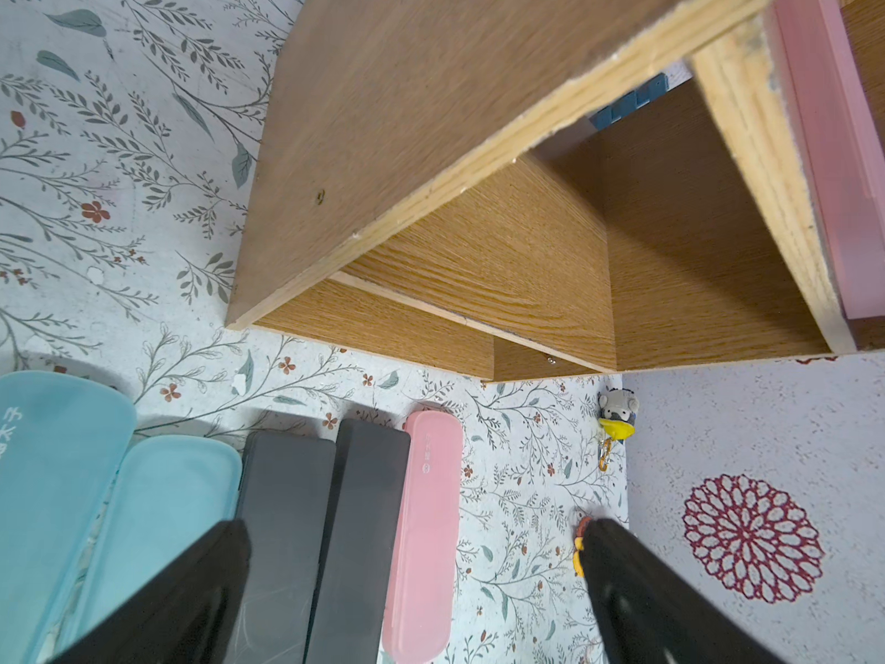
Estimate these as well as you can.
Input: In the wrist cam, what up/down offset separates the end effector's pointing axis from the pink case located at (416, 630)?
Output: 32.4 cm down.
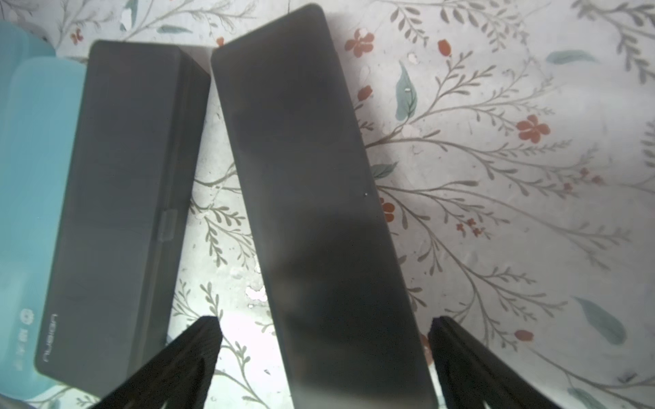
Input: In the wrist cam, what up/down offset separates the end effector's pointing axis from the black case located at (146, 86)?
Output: 8.5 cm up.
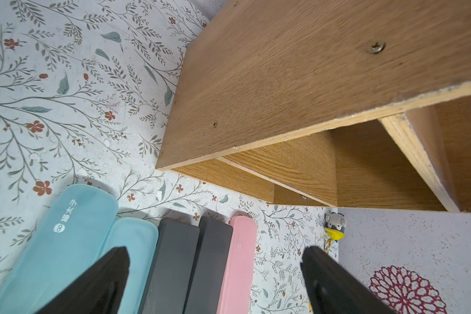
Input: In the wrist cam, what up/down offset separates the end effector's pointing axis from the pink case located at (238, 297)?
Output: 35.1 cm down.
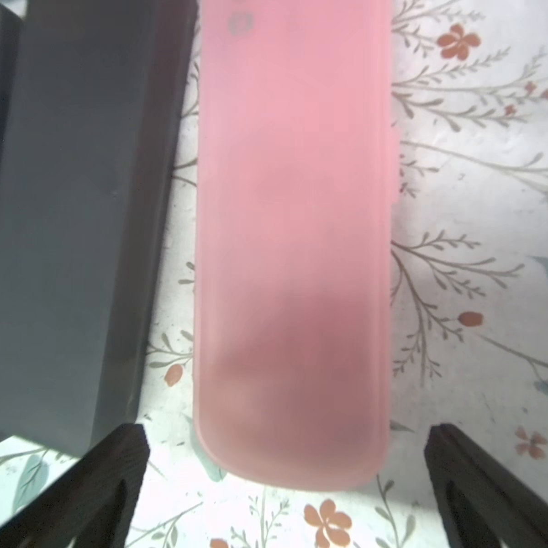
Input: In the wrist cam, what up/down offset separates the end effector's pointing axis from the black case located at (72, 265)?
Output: 3.3 cm up.
